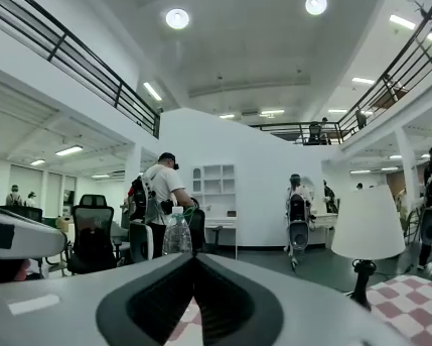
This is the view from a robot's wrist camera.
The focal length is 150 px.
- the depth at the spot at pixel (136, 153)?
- 9.0 feet
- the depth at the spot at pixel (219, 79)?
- 16.5 feet
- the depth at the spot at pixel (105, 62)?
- 6.4 feet
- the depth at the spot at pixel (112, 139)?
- 9.5 feet
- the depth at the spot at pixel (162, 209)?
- 4.0 feet
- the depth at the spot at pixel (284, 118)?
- 23.0 feet
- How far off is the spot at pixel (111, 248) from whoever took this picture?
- 4.4 feet
